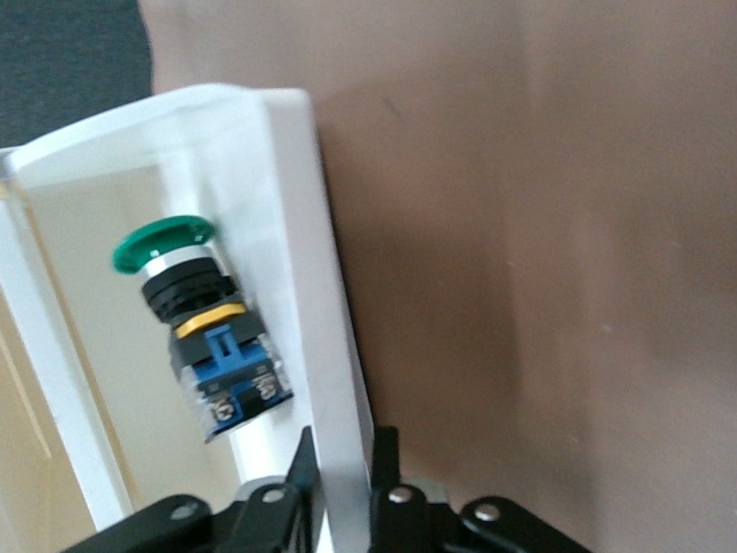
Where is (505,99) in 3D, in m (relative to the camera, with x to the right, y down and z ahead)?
(0.044, -0.057, 0.165)

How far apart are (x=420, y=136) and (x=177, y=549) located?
16.5cm

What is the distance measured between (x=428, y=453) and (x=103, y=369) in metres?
0.180

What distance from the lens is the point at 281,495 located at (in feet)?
0.395

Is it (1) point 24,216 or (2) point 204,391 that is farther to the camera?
(1) point 24,216

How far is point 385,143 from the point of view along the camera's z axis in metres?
0.234

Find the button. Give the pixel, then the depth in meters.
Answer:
[207,333], 0.198 meters

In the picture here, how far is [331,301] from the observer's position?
135 millimetres

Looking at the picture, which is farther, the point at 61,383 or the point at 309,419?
the point at 61,383

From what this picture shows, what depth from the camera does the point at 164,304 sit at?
208 millimetres

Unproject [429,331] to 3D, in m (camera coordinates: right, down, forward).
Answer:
(0.029, 0.026, 0.244)

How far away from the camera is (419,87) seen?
0.662ft

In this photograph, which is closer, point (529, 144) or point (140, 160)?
point (529, 144)

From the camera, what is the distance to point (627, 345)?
15.0 cm

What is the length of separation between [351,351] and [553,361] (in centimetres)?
7.9

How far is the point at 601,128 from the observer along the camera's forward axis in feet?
0.454

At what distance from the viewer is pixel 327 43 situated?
254 millimetres
